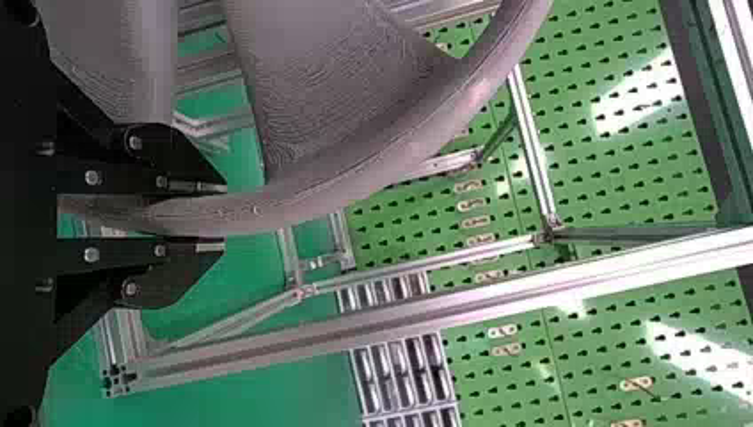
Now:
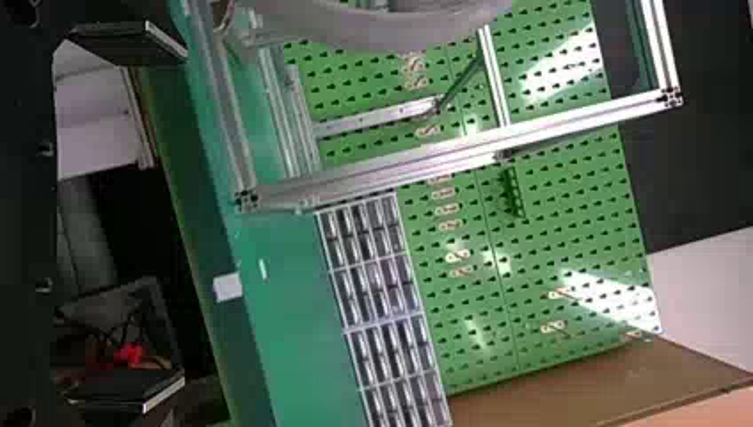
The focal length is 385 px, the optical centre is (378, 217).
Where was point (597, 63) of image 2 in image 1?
[678, 101]
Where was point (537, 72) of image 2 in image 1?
[598, 115]
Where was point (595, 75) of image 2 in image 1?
[677, 116]
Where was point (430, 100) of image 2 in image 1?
[469, 152]
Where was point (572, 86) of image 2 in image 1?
[646, 130]
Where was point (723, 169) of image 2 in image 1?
out of view
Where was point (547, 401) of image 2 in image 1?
out of view
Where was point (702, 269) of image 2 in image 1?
out of view
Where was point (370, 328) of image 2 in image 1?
[392, 418]
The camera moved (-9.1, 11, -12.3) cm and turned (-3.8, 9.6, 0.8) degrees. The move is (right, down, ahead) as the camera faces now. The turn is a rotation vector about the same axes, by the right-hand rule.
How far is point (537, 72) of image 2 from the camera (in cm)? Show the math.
In image 1: (598, 115)
Lens distortion: small
Corrected for the turn = (598, 115) rotated by (3.8, -9.6, -0.8) degrees = (521, 94)
Shift in y = 94 - 72 = 22 px
Pixels from centre = 94 - 217 = -123 px
Depth = (focal length · move down - pixels from centre · move ahead) / shift = (385 · 11 - (-123) · (-12.3)) / 22 = (4235 - 1512.9) / 22 = 2722.1 / 22 = 123.7 cm
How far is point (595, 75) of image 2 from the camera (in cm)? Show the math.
In image 1: (677, 116)
Lens distortion: small
Corrected for the turn = (677, 116) rotated by (3.8, -9.6, -0.8) degrees = (588, 97)
Shift in y = 97 - 75 = 22 px
Pixels from centre = 97 - 217 = -120 px
Depth = (focal length · move down - pixels from centre · move ahead) / shift = (385 · 11 - (-120) · (-12.3)) / 22 = (4235 - 1476) / 22 = 2759 / 22 = 125.4 cm
